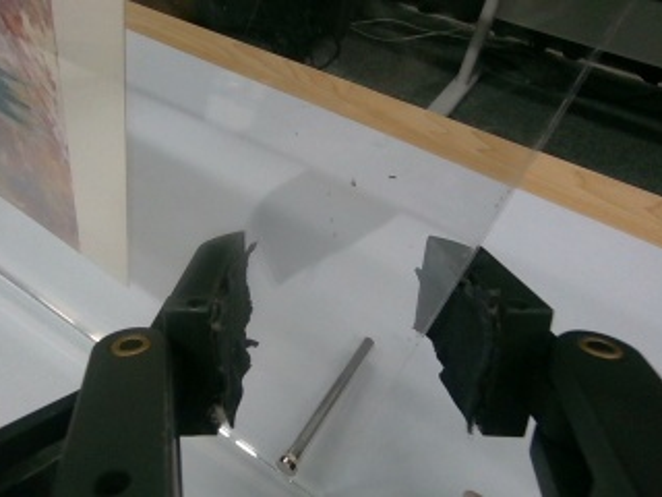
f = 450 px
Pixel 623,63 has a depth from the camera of 68 inches.
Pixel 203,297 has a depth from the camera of 3 inches.
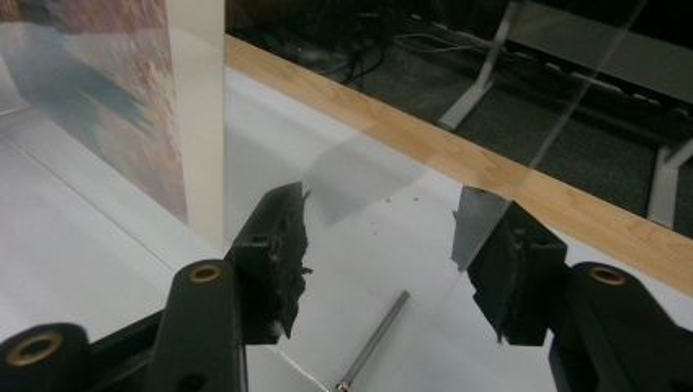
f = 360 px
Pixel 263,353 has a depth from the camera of 7 inches.
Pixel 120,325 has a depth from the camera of 7 inches.
